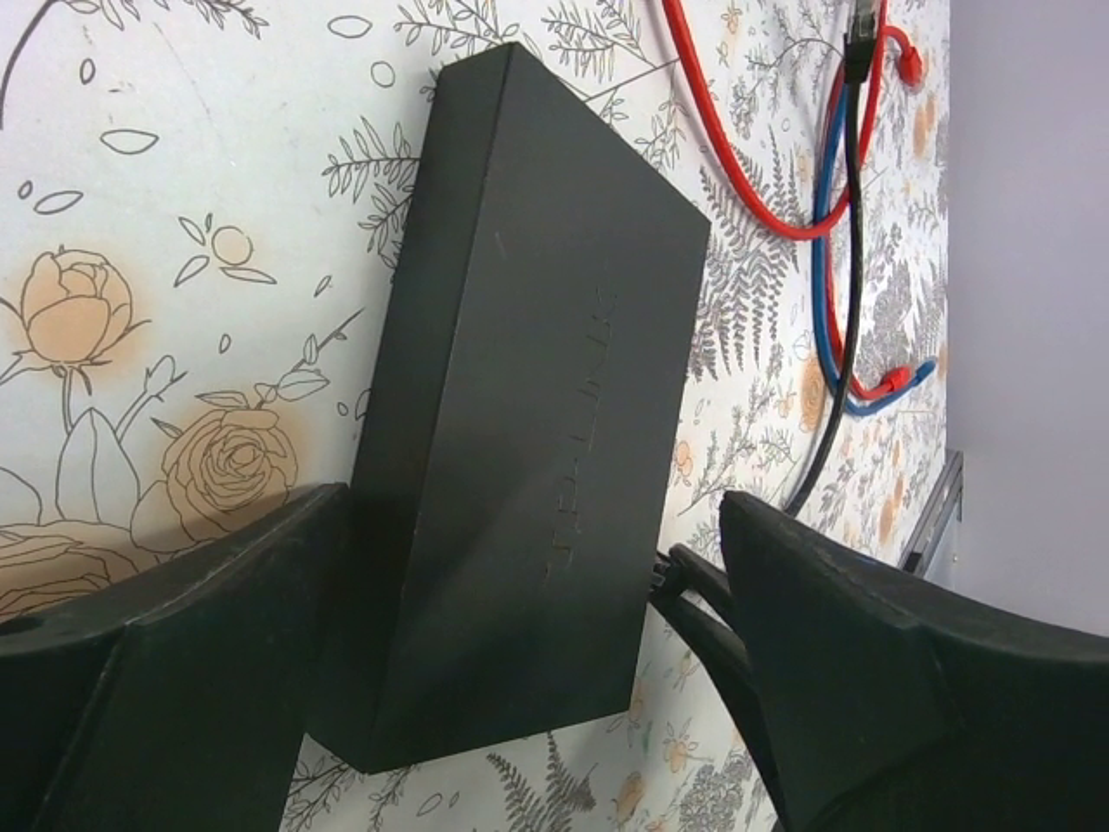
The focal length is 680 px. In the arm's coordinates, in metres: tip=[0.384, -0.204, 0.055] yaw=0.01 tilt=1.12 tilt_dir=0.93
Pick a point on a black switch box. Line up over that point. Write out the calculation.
Black switch box: pixel (517, 446)
Where the gripper would land: (500, 498)
Error right in the image ≈ 0.005 m
Error up in the image ≈ 0.011 m
Image right, in the arm's axes = (cos(yaw), sin(yaw)) = (cos(0.01), sin(0.01)) = (1.000, 0.010)
Image up, in the arm's axes = (-sin(yaw), cos(yaw)) = (-0.010, 1.000)
Move = error right × image right + error up × image up = 0.005 × (1.000, 0.010) + 0.011 × (-0.010, 1.000) = (0.005, 0.011) m
Target = tip + move = (0.384, -0.204) + (0.005, 0.011) = (0.389, -0.193) m
Distance to move = √(0.005² + 0.011²) = 0.012 m
Lined up before moving (within 0.02 m)? 0.012 < 0.02, so yes
